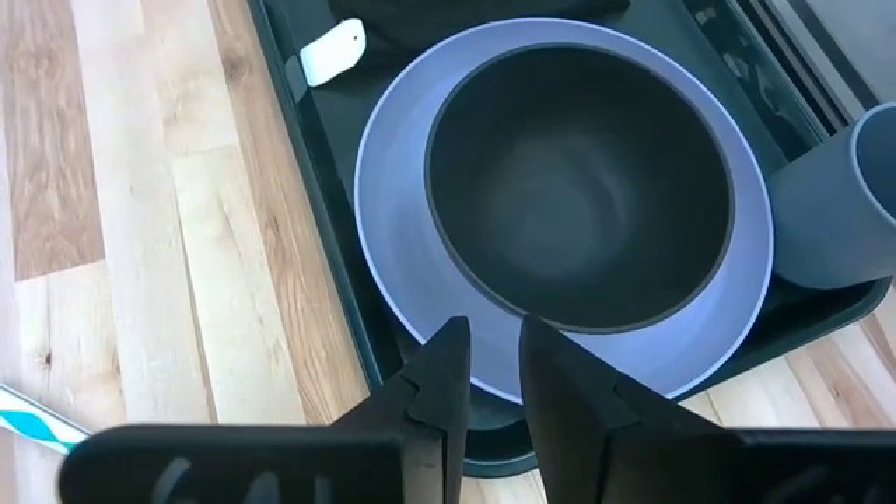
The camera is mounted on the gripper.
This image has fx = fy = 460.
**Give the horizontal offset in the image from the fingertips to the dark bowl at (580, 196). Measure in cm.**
right 6.7 cm

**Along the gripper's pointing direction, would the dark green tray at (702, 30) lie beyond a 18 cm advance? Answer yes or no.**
yes

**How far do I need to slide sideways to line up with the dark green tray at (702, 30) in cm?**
right 19.4 cm

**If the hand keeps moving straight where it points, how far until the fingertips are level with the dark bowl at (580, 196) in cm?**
17.3 cm

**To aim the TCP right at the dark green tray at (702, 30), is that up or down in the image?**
up

